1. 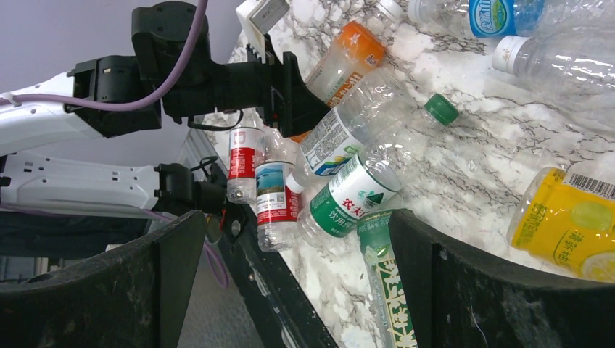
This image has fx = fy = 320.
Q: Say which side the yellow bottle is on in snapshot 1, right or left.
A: right
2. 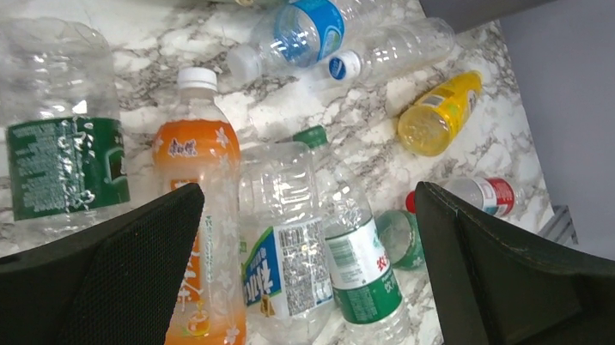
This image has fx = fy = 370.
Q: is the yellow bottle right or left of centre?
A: right
